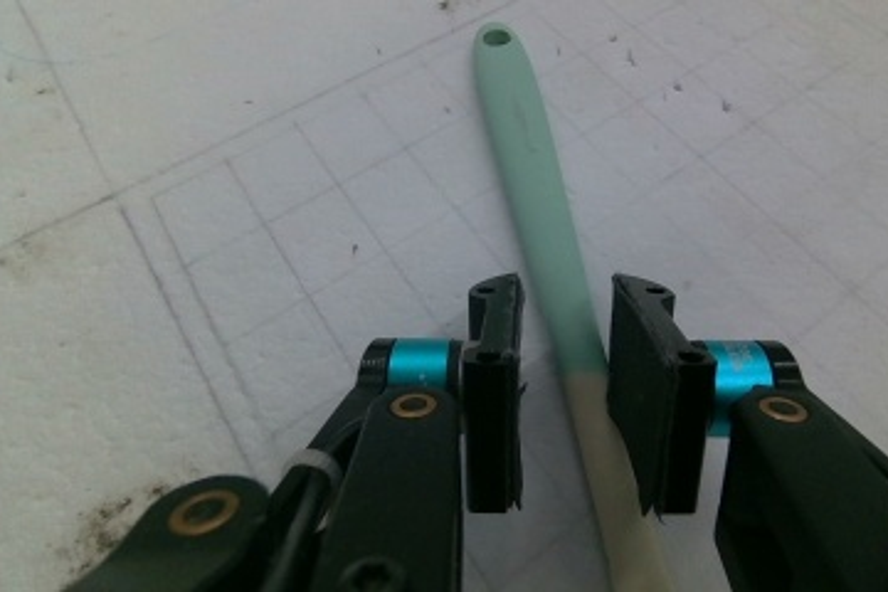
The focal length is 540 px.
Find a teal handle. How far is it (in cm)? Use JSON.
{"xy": [506, 82], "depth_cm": 14.4}
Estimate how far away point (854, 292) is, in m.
0.12
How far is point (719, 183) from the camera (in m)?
0.13
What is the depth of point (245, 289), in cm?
11.9
